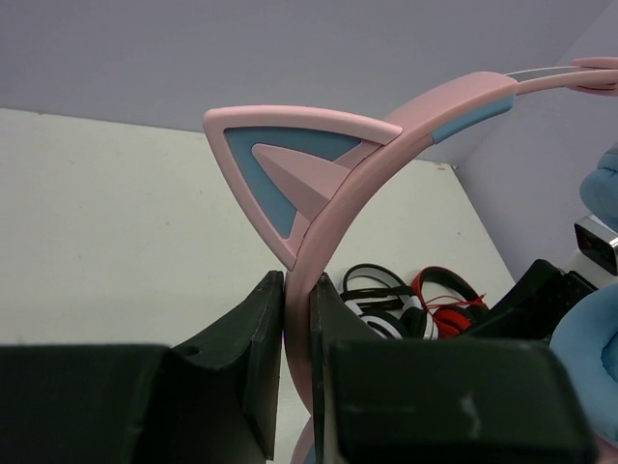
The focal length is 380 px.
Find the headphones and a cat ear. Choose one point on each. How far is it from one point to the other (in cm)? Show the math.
Headphones: pixel (303, 168), depth ≈ 10.4 cm
Cat ear: pixel (286, 159), depth ≈ 10.3 cm
Gap across the image ≈ 0.5 cm
Depth gap = 10.4 - 10.3 = 0.1 cm
Total distance = sqrt(gap across the image^2 + depth gap^2) = sqrt(0.5^2 + 0.1^2) = 0.5 cm
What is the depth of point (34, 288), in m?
0.513
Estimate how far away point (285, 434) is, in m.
0.528
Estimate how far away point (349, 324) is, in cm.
9.0
